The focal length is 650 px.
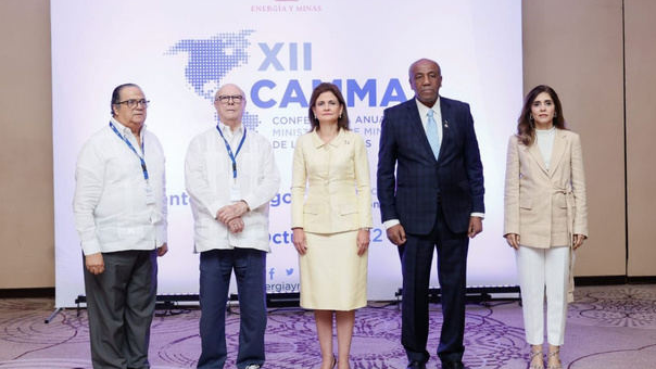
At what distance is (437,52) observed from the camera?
533cm

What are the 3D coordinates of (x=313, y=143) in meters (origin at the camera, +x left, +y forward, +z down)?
(0.07, 3.30, -0.21)

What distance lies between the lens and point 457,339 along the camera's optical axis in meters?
3.53

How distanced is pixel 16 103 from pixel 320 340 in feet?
12.7

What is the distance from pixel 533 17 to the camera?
5890 mm

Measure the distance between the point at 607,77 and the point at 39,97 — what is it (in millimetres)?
5094

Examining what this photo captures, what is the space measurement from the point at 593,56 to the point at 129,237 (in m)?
4.60

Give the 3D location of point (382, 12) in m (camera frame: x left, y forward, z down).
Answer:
(-0.44, 5.31, -1.40)

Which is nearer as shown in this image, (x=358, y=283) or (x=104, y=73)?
(x=358, y=283)

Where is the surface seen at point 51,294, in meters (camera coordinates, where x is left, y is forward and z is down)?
(2.49, 5.87, 0.99)

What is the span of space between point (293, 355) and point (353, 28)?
2701 millimetres

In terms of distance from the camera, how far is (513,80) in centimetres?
533

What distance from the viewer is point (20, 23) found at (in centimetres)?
569

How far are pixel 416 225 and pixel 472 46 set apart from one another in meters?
2.42

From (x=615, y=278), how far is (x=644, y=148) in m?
1.24

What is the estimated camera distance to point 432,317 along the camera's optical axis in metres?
4.94

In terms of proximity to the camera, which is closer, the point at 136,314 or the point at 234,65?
the point at 136,314

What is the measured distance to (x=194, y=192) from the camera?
334 cm

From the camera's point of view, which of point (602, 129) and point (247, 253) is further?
point (602, 129)

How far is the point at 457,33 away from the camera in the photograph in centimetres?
533

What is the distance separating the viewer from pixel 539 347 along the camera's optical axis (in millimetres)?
3496
